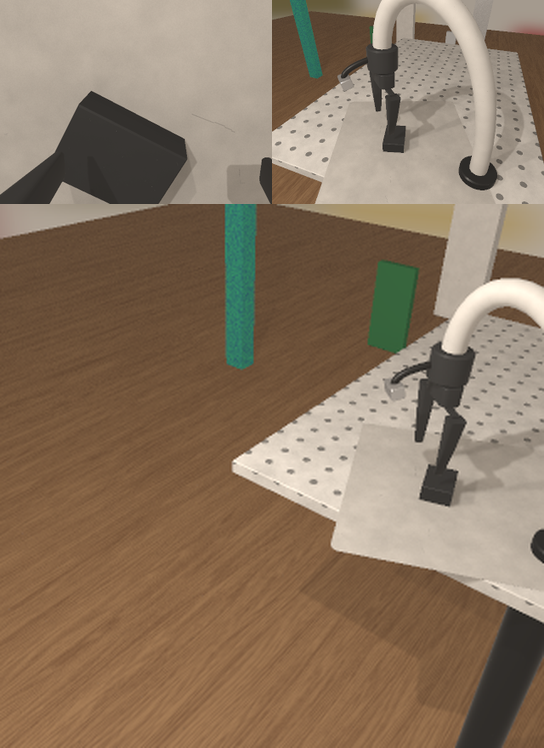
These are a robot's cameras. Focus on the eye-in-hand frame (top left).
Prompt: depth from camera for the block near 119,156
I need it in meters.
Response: 0.184 meters

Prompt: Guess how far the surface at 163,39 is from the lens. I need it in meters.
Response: 0.186 meters

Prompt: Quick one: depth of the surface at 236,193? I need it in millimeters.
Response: 221 millimeters

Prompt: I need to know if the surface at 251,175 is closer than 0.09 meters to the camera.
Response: no

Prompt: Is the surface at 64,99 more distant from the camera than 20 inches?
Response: no

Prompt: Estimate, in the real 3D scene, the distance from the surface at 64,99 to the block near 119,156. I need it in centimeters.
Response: 6.4 centimeters

